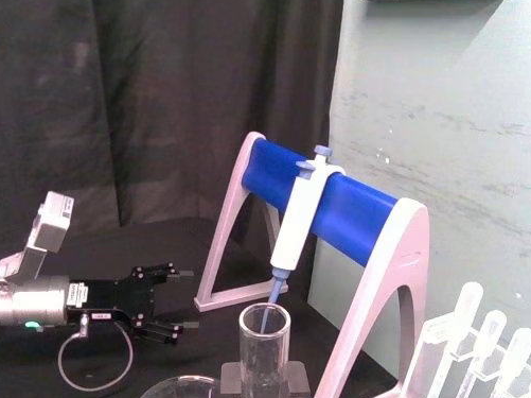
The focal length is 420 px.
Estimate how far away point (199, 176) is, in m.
0.960
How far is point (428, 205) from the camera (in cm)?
78.0
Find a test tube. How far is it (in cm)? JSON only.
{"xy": [264, 351], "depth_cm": 13.4}
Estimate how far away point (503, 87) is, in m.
0.635
